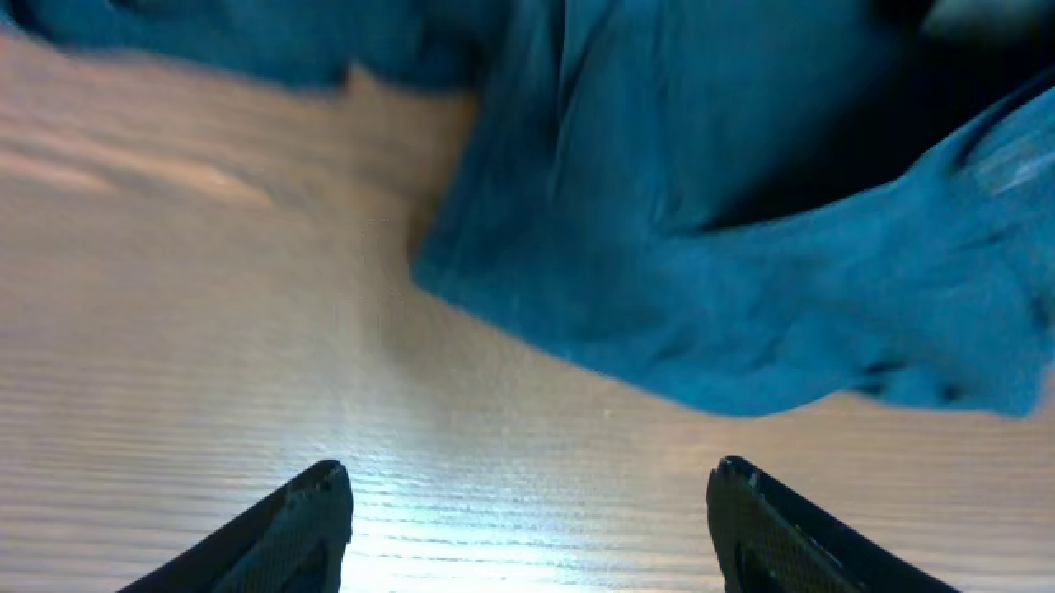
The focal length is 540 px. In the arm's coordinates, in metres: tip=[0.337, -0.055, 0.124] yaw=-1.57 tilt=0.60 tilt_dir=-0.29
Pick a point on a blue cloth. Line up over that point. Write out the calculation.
Blue cloth: at (775, 132)
Going straight down, the gripper lands at: (466, 412)
Offset right in the image ≈ 0.143 m
Offset up in the image ≈ 0.132 m
Image right, in the arm's axes = (cos(yaw), sin(yaw)) = (cos(-1.57), sin(-1.57)) = (0.001, -1.000)
Image up, in the arm's axes = (-sin(yaw), cos(yaw)) = (1.000, 0.001)
Move = offset right × image right + offset up × image up = 0.143 × (0.001, -1.000) + 0.132 × (1.000, 0.001) = (0.132, -0.143) m
Goal = tip + move = (0.337, -0.055) + (0.132, -0.143) = (0.469, -0.198) m
Distance to move = √(0.132² + (-0.143)²) = 0.195 m
Lined up already (within 0.02 m)? 0.195 ≥ 0.02, so no
